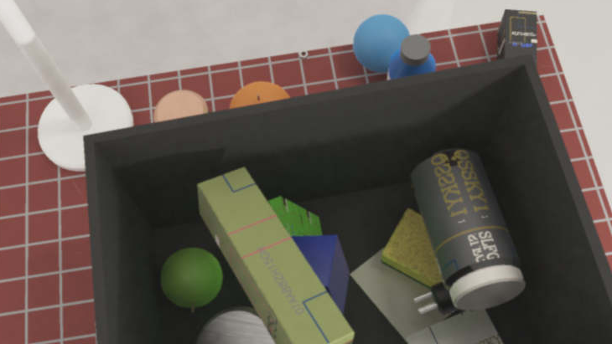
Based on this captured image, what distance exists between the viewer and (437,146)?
0.737 meters

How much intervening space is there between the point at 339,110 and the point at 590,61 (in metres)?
1.511

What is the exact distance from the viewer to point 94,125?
2.763 feet

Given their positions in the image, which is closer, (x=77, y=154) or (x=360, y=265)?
(x=360, y=265)

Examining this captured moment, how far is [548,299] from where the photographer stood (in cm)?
66.6

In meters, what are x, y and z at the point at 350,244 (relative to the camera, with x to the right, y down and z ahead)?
(0.048, 0.078, 0.786)

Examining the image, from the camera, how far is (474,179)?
2.219ft

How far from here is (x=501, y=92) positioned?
656 millimetres

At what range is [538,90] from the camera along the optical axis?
23.85 inches

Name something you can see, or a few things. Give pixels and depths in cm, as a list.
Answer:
- box (275, 274): 56.7 cm
- jar (466, 230): 64.8 cm
- ball (378, 41): 81.7 cm

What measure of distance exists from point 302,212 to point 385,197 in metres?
0.109

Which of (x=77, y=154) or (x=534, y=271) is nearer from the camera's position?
(x=534, y=271)

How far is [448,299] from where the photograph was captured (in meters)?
0.694

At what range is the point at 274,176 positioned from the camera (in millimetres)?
731

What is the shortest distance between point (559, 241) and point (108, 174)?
385 mm

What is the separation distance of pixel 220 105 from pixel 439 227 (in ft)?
1.059

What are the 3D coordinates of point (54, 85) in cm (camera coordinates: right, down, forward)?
(-25.6, -8.8, 74.6)
